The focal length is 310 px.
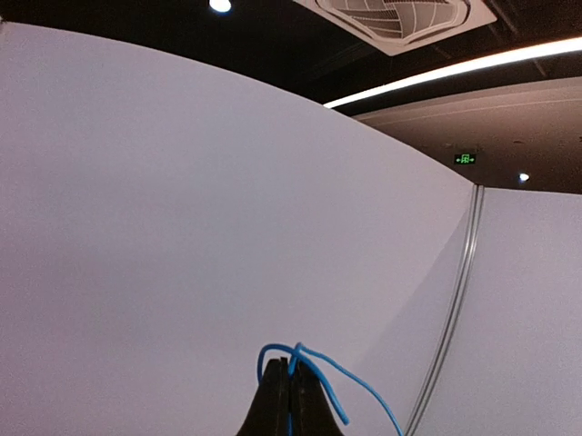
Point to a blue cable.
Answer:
[314,368]

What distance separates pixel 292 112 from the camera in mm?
512

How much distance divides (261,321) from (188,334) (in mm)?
132

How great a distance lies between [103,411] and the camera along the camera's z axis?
0.41 meters

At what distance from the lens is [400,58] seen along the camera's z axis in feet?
8.20

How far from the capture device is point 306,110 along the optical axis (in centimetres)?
52.4

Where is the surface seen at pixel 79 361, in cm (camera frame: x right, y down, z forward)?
(-34.0, 24.0, 38.8)

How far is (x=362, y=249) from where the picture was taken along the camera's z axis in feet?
2.04

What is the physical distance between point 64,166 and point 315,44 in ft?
9.54

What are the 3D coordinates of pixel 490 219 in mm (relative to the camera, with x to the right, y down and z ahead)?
(600, 16, 788)

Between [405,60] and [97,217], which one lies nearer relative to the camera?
[97,217]

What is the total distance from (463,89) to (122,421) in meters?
2.86

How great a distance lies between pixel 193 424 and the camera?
1.606 ft

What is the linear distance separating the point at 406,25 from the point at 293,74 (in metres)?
1.93

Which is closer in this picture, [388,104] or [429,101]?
[429,101]

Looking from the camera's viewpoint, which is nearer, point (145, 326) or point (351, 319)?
point (145, 326)

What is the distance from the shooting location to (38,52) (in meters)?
0.30

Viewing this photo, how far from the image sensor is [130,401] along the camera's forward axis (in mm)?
431
